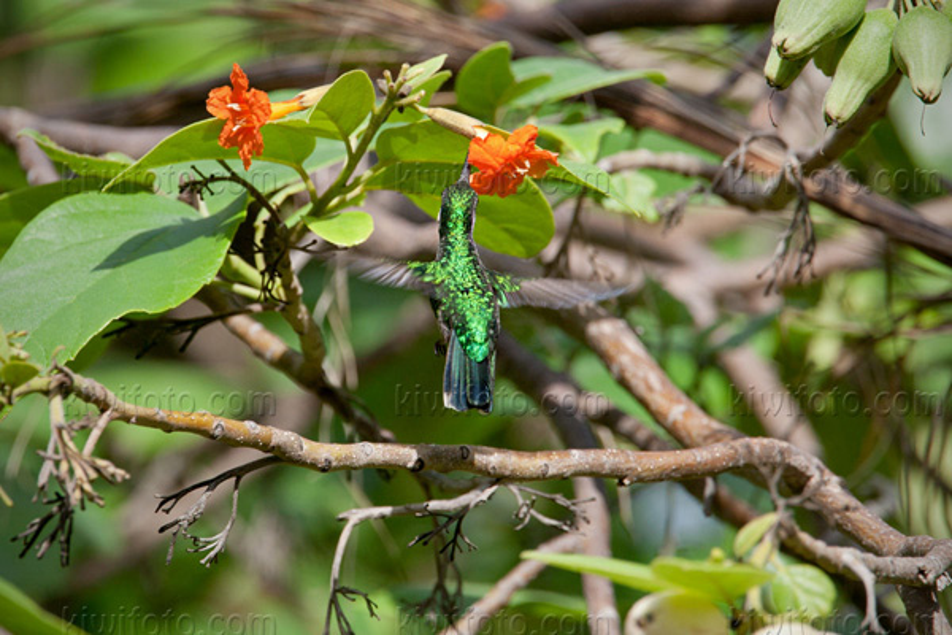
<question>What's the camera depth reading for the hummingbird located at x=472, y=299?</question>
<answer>527 mm</answer>
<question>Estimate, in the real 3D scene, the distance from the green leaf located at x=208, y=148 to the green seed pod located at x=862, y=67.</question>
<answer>215 mm</answer>
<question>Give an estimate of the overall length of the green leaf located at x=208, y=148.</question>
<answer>70 mm</answer>
